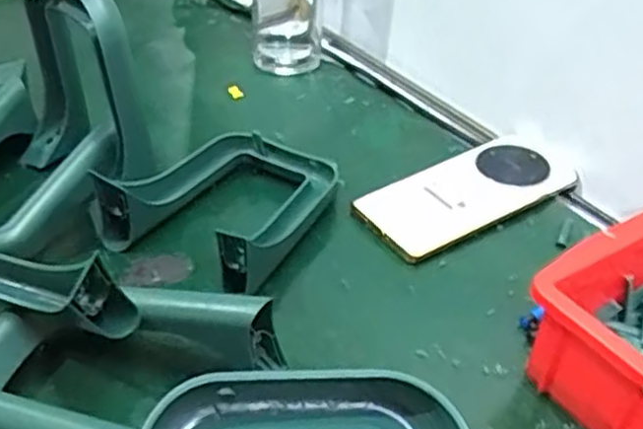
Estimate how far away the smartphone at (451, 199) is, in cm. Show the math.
Edges: (379, 235), (554, 152)
True span across the line of sight ≈ 14.7 cm
Span in pixels = √((554 - 379)² + (235 - 152)²) = 194 px
Focal length ≈ 710 px
Depth = focal length · true span / span in pixels = 710 · 14.7 / 194 = 53.8 cm
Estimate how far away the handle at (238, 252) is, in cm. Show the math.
Edges: (93, 183), (338, 183)
True span across the line of sight ≈ 17.8 cm
Span in pixels = 338 - 93 = 245 px
Depth = focal length · true span / span in pixels = 710 · 17.8 / 245 = 51.6 cm
